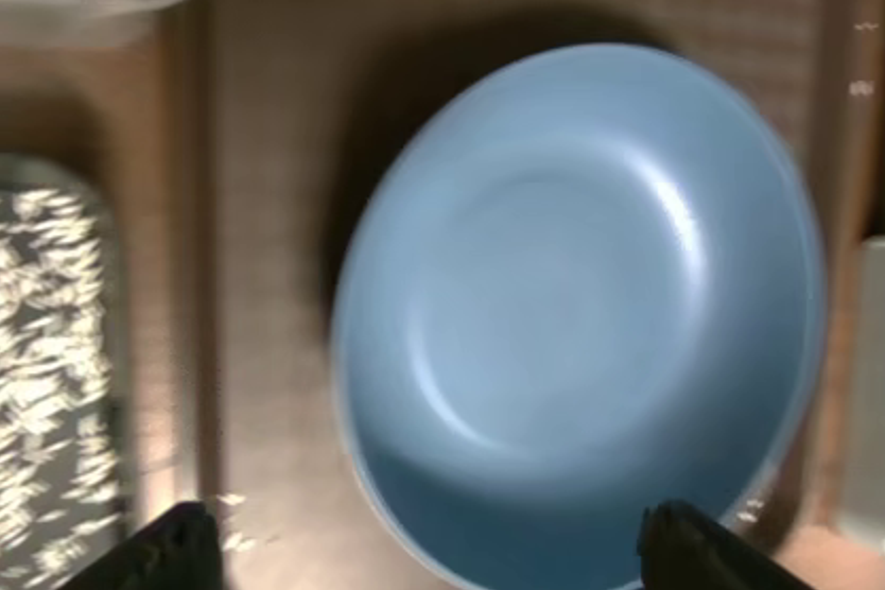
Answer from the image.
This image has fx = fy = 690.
The blue plate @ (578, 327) sits thirty centimetres from the camera.
The side offset from the fingertips to the blue plate works out to seven centimetres to the right.
